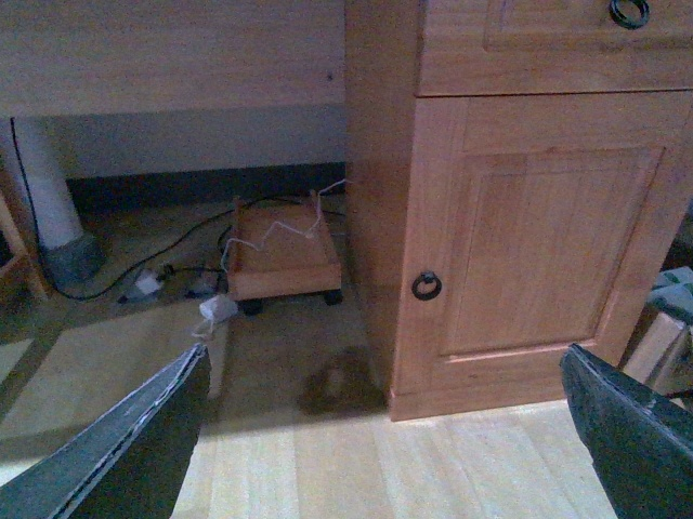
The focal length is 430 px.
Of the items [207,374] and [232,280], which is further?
[232,280]

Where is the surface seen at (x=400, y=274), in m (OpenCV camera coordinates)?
(0.071, 0.013, 0.581)

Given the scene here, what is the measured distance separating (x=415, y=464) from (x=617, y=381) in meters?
0.663

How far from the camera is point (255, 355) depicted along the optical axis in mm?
892

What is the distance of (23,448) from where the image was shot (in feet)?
2.288

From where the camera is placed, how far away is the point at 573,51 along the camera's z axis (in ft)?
1.461

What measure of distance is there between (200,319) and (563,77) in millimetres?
850

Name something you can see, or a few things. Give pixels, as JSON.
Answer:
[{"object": "ring handle", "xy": [425, 285]}]

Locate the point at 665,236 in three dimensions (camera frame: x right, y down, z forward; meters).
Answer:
(0.451, -0.040, 0.605)

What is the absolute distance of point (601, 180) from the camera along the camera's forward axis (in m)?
0.539

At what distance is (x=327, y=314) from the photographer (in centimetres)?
100.8

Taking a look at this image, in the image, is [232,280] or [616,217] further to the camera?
[232,280]

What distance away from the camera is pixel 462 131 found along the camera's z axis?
47.4 cm

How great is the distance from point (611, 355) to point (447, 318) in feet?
1.033

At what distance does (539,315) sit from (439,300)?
0.167 meters

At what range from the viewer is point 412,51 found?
450 mm

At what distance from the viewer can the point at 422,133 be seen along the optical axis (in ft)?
1.539

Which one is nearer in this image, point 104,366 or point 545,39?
point 545,39
